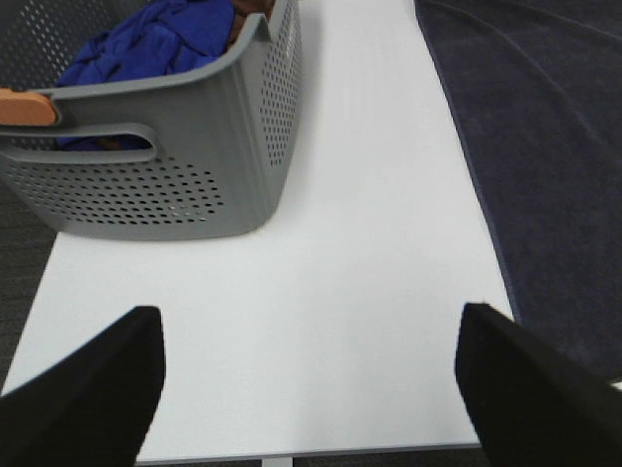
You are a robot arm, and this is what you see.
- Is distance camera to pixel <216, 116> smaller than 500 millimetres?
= yes
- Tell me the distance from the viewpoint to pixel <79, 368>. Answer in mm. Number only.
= 88
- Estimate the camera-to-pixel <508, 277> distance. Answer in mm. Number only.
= 407
